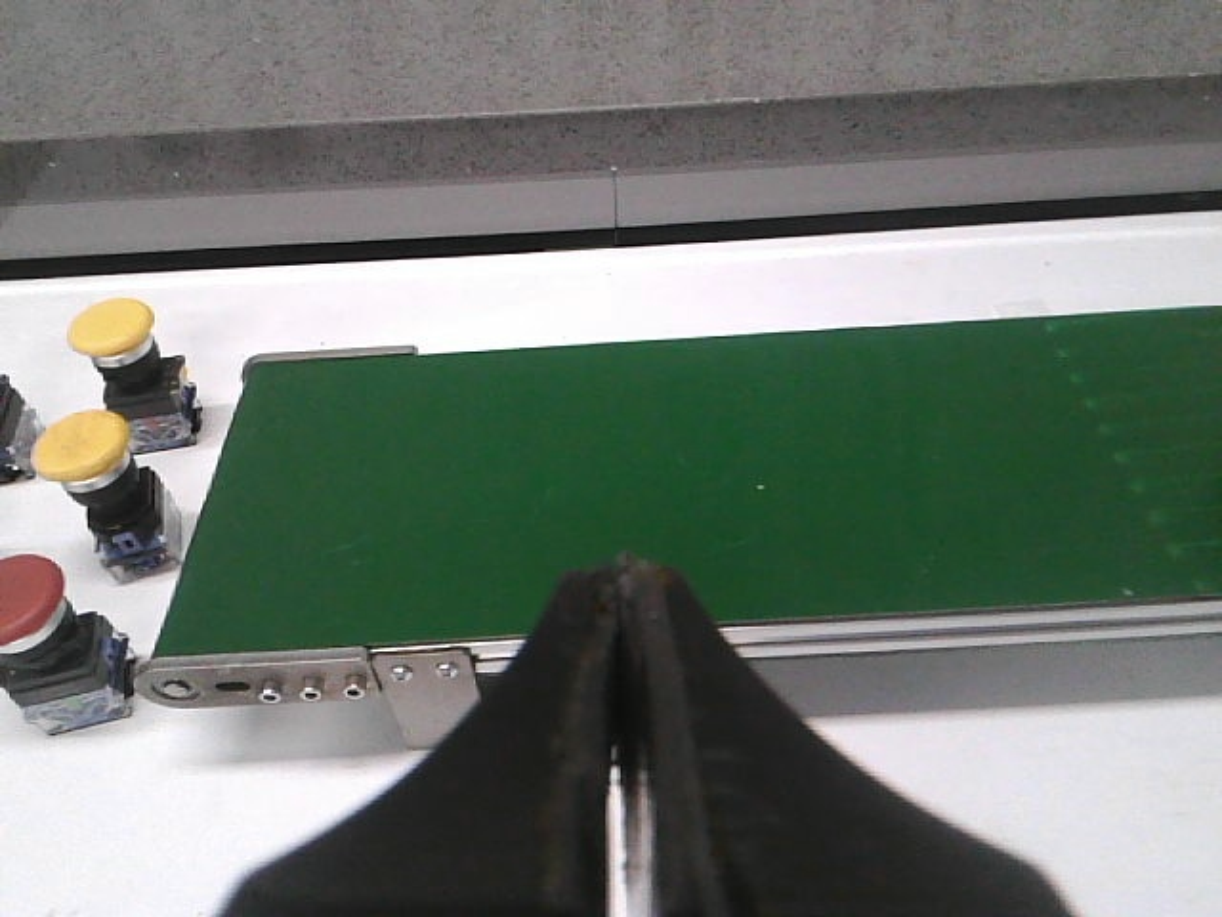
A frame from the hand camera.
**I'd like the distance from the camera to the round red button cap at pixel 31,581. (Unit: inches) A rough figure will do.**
13 in

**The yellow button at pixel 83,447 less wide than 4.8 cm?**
yes

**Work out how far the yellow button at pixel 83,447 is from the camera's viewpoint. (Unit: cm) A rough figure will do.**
38 cm

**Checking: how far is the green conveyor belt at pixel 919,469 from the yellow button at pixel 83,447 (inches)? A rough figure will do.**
13 in

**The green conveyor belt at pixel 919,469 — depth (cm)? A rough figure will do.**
37 cm

